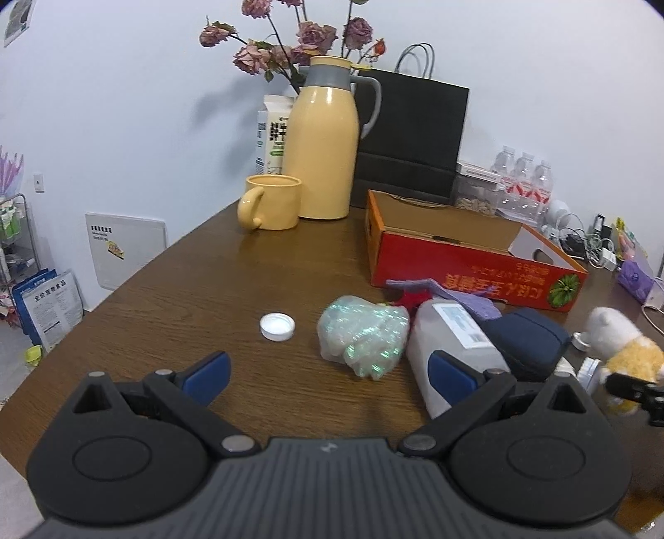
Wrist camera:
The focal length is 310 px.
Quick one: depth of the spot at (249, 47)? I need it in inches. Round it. about 18 inches
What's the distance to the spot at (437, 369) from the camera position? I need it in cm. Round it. about 13 centimetres
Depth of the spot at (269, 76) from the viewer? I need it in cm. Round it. about 54 centimetres
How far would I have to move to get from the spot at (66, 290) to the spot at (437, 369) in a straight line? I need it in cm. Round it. about 155 centimetres
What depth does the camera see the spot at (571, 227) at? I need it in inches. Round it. about 28 inches
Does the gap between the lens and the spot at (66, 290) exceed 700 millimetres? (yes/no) yes
